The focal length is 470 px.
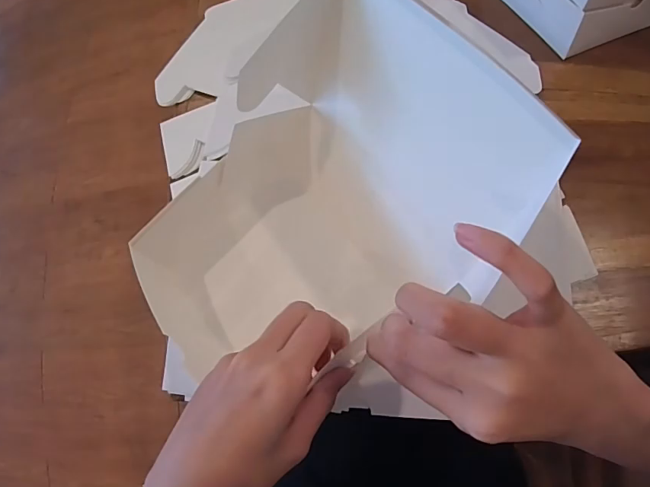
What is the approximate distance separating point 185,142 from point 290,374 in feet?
0.85

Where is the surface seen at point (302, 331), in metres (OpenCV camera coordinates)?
(-0.012, 0.045, 0.237)

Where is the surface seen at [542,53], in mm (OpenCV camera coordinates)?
(209, -192, 401)

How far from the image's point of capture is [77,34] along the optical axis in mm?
1554

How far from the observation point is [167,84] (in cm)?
42.7

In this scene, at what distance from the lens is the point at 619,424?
183 mm

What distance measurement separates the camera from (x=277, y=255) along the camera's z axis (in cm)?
34.8

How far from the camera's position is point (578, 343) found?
0.585 ft

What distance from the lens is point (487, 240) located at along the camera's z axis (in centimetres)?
16.6

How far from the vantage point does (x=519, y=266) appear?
16.1 cm

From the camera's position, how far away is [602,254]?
1.088 feet

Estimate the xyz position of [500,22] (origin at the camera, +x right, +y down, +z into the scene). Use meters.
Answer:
(0.174, -0.231, 0.419)

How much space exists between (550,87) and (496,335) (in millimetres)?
320

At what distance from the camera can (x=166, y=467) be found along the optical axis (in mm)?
209

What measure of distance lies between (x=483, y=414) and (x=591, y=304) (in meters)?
0.20
